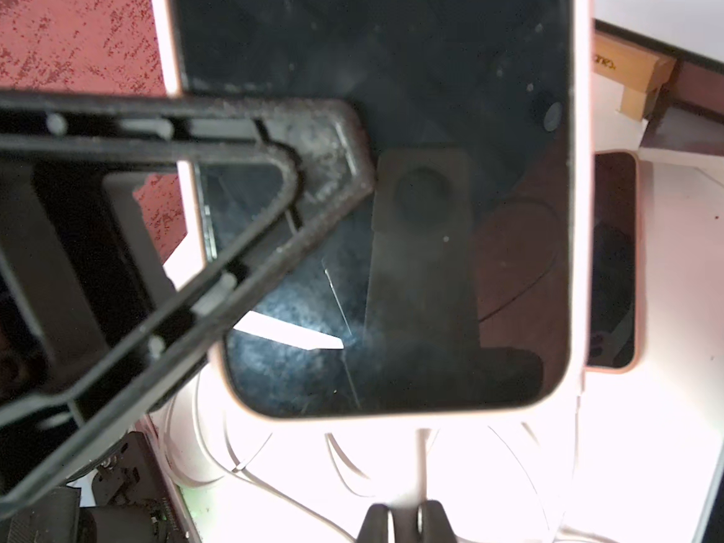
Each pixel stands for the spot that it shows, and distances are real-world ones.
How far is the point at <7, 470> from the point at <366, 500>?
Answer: About 27.0 centimeters.
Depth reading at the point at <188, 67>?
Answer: About 7.9 centimeters.
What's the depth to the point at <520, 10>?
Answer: About 7.0 centimeters.
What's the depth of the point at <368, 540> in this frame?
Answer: About 7.9 centimeters.
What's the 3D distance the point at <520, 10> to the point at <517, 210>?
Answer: About 3.1 centimeters.
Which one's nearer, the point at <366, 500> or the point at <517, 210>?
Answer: The point at <517, 210>.
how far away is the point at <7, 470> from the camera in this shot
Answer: About 7.0 centimeters.
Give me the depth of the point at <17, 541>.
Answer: About 27.4 centimeters.
